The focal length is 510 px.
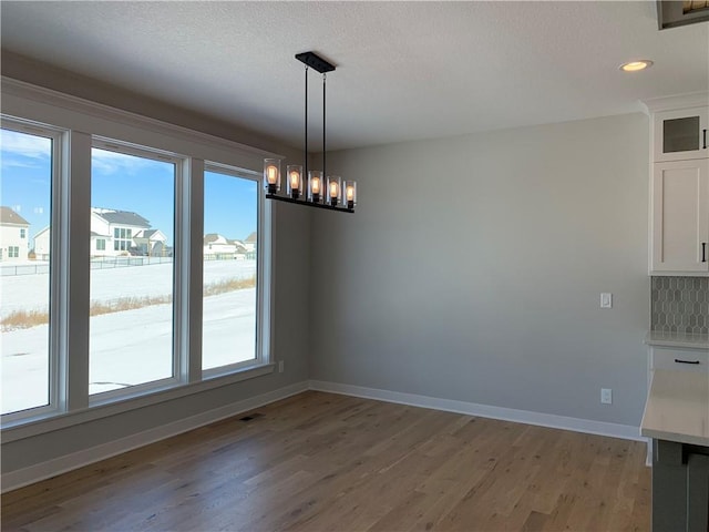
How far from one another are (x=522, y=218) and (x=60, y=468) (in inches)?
162

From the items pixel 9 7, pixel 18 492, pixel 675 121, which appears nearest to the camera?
pixel 9 7

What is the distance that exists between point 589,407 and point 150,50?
427 centimetres

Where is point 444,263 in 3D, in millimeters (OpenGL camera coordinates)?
(891, 27, -5008)

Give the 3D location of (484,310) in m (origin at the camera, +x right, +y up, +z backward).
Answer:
(1.23, -0.42, -4.80)

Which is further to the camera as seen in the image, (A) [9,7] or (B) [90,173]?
(B) [90,173]

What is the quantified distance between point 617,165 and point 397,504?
322 cm

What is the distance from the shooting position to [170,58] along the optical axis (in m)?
3.08

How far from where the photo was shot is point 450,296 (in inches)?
196

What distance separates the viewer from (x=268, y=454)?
3.78m

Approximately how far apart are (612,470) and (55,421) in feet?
12.4

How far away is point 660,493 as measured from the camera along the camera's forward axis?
1701 mm

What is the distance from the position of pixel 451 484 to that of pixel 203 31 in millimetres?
3093

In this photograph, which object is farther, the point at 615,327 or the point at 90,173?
the point at 615,327

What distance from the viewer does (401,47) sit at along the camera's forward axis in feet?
9.53

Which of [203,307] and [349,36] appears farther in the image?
[203,307]

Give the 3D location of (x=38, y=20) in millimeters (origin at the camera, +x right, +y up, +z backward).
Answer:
(-1640, 1272, -2631)

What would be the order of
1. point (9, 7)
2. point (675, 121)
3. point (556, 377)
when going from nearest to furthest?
point (9, 7) < point (675, 121) < point (556, 377)

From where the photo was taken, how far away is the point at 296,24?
2.65 metres

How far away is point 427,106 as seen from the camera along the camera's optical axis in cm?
403

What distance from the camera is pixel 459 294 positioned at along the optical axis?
16.2ft

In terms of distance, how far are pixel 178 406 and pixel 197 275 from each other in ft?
3.62

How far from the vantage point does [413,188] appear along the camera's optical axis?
5.17 meters
